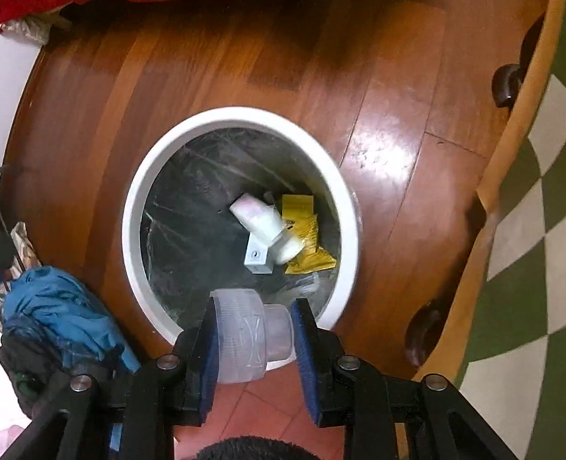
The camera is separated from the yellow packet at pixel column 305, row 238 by 43 centimetres.
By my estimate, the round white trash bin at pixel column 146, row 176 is 27 centimetres from the camera.
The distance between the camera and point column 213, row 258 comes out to 39 centimetres.
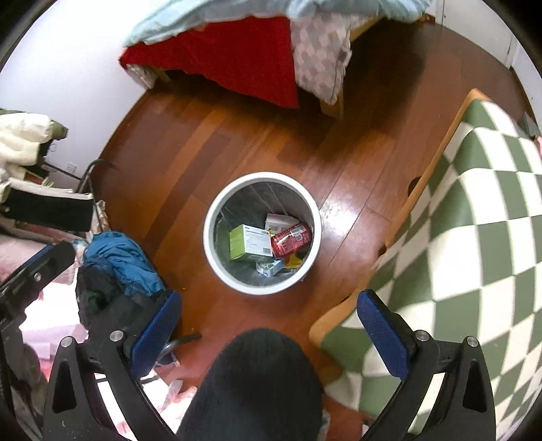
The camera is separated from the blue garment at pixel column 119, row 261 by 63 centimetres.
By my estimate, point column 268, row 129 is 77 centimetres from the camera.
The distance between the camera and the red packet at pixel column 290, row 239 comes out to 51 centimetres.
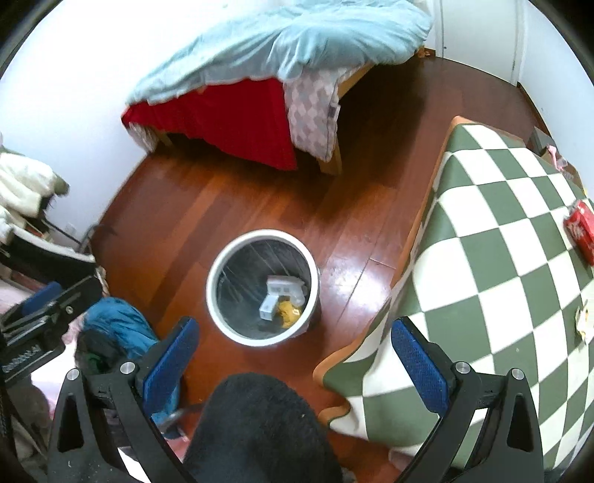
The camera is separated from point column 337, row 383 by 24 centimetres.
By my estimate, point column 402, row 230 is 70 centimetres from the camera.
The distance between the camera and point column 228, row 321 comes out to 46 centimetres.
